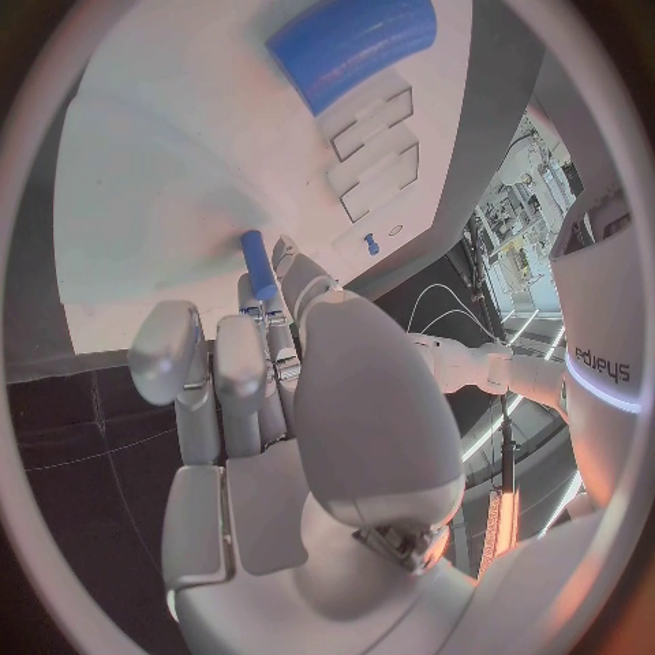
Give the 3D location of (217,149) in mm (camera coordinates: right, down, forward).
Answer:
(-52, -71, 67)

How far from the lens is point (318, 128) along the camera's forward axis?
83 mm

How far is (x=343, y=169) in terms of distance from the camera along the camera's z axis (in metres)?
0.107

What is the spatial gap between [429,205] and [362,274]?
0.576 ft

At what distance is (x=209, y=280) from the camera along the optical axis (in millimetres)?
147

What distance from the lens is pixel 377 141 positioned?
0.090 metres

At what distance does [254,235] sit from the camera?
0.392 feet

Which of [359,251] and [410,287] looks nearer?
[359,251]

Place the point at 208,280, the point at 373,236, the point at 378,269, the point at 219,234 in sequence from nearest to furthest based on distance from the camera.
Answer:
the point at 219,234 < the point at 208,280 < the point at 373,236 < the point at 378,269

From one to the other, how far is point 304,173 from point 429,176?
0.144m

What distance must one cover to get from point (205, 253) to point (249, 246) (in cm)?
3.7

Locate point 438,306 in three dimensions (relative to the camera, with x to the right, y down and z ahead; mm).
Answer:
(481, -65, 662)

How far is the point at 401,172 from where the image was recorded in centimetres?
11.5

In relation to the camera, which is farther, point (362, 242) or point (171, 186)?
point (362, 242)

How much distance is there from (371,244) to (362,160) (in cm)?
11.2

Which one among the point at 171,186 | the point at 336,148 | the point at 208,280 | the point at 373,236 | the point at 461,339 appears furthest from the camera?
the point at 461,339

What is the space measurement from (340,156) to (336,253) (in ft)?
0.425

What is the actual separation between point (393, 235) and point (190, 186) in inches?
9.81

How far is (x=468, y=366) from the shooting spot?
13.99 inches

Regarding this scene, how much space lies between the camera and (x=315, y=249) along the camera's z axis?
0.196m

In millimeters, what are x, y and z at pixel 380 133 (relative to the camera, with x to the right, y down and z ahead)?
(36, -95, 86)

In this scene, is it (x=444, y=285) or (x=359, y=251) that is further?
(x=444, y=285)

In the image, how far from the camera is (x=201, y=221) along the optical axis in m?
0.096
